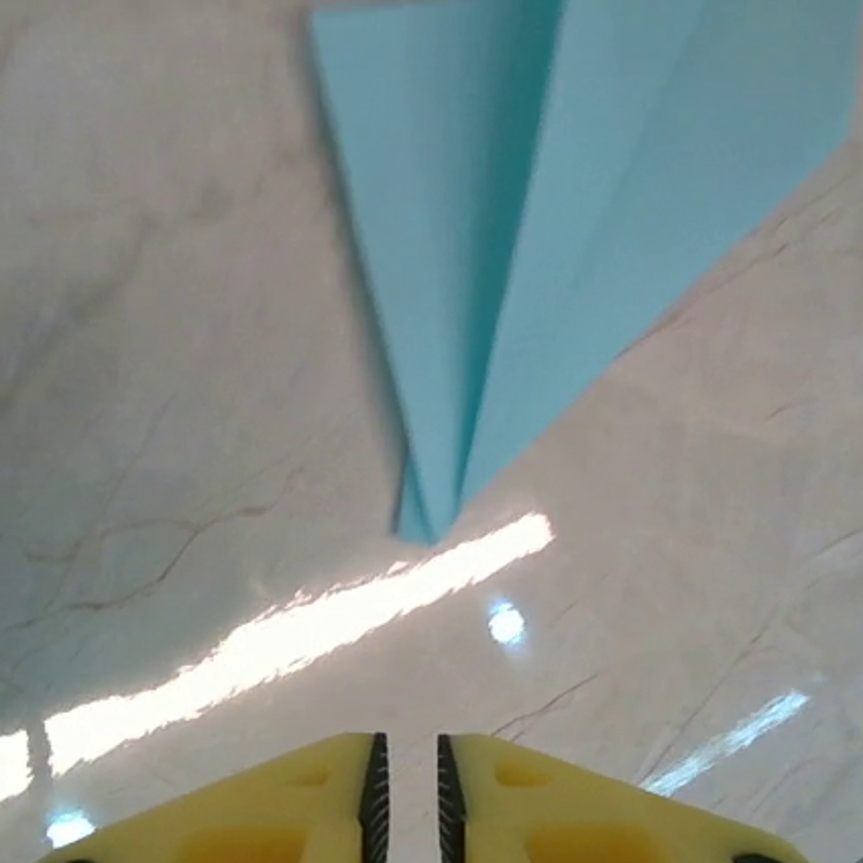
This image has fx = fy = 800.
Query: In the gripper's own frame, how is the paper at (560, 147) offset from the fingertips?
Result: 2.8 cm to the right; 6.2 cm up; 8.9 cm forward
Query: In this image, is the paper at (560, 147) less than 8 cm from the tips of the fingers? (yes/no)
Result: no
